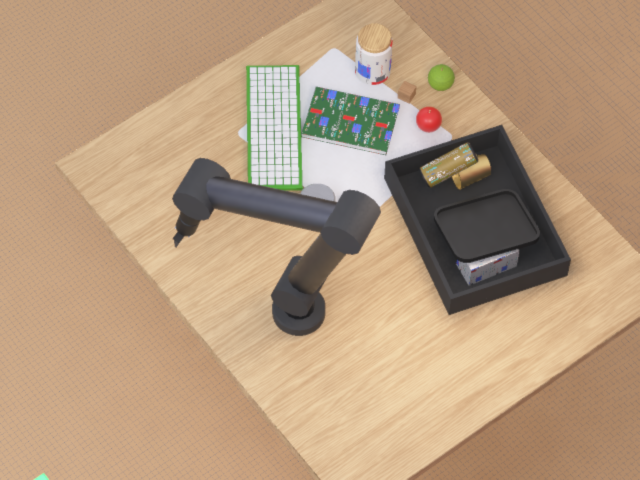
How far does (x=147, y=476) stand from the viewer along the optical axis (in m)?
5.756

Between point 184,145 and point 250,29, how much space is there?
1.069 meters

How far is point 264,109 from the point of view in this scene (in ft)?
18.132

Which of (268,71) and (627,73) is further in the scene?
(627,73)

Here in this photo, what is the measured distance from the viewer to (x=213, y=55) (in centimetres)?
643.5

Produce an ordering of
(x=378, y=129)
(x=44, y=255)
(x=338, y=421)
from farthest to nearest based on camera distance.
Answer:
1. (x=44, y=255)
2. (x=378, y=129)
3. (x=338, y=421)

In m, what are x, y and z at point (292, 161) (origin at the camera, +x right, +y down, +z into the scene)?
(-0.066, -0.187, 5.450)

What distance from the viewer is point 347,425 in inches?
201.09

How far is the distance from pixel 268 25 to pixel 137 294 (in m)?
0.945

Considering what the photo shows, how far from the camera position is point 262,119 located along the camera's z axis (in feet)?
18.082

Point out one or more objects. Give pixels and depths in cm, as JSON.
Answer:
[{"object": "can", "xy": [449, 165], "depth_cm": 532.9}, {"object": "jar", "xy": [373, 54], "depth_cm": 547.9}]

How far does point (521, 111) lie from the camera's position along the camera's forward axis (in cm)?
635.2

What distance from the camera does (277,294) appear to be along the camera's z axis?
5114mm

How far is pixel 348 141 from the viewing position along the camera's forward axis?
548.3cm

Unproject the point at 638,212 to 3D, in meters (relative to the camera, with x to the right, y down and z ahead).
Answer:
(0.862, -0.074, 6.186)

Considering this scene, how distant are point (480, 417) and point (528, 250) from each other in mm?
454

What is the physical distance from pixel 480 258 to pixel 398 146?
1.385 feet

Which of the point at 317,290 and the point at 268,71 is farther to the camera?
the point at 268,71
